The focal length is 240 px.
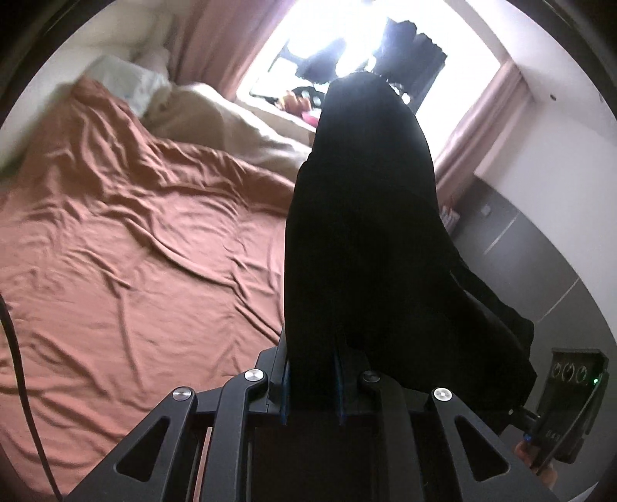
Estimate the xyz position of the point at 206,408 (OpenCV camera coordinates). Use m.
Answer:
(-0.034, 0.047, 0.063)

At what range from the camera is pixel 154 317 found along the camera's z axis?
338 millimetres

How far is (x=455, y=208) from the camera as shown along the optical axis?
176.8cm

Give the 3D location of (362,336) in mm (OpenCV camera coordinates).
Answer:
(23, 30, 97)

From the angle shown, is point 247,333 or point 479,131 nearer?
point 247,333

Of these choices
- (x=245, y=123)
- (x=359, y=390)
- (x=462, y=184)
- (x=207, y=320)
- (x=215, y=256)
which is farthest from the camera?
(x=462, y=184)

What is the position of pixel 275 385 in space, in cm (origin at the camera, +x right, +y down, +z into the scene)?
(-1.2, 4.1, 7.4)

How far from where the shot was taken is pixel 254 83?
1435 millimetres

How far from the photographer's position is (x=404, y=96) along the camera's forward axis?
4.902ft

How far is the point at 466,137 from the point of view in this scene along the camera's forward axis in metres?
1.311

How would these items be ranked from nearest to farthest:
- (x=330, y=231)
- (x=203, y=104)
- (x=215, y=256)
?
(x=330, y=231) → (x=215, y=256) → (x=203, y=104)

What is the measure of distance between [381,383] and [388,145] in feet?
0.364

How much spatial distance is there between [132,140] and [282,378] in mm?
818

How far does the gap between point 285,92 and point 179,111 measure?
1.231 m

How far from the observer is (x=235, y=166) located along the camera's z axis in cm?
74.8

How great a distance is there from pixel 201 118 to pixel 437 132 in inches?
72.95

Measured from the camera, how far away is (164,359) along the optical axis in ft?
0.980

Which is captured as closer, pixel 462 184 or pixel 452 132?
pixel 452 132

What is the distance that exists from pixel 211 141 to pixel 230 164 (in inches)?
8.12

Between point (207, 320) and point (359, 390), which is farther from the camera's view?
point (207, 320)

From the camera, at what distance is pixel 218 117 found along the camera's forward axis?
0.792 m

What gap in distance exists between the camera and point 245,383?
72 millimetres

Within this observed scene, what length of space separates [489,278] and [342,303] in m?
1.824
